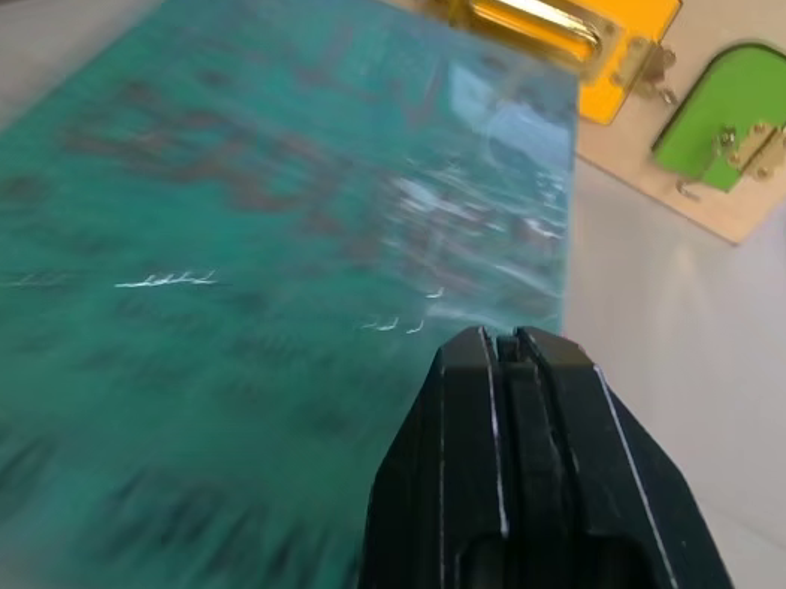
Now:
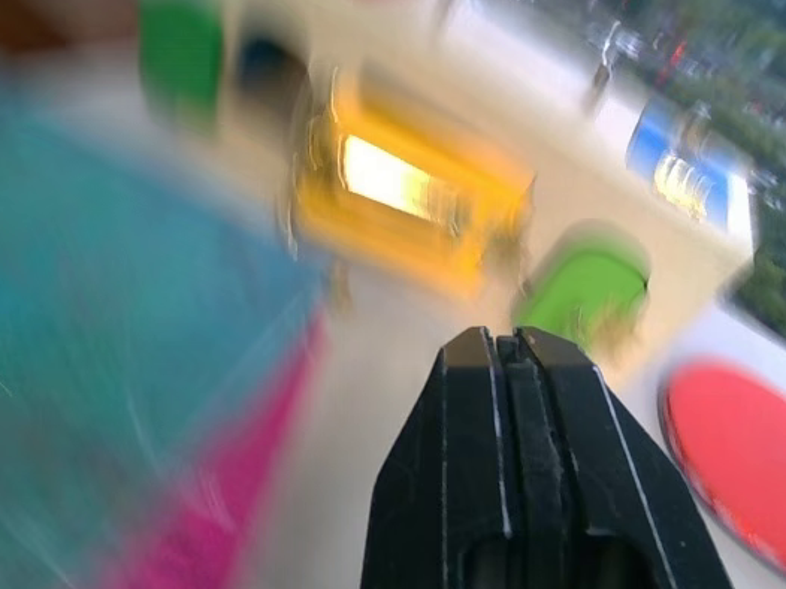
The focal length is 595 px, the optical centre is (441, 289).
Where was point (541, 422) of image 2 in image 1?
on the gripper
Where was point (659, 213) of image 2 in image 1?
out of view
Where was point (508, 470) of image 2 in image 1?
on the gripper
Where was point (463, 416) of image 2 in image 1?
on the gripper
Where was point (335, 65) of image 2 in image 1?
out of view
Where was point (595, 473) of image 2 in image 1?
on the gripper
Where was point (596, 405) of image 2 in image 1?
on the gripper
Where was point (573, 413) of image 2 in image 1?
on the gripper
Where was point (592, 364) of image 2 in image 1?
on the gripper
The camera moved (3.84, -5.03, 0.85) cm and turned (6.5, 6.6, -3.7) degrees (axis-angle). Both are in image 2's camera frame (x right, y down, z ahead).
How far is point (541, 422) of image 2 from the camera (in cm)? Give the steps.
Match in image 1: it moves with the camera, so can't triangulate
Estimated depth: about 6.8 cm
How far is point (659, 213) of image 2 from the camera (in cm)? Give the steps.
Match in image 1: out of view, so can't triangulate
Estimated depth: about 25.7 cm
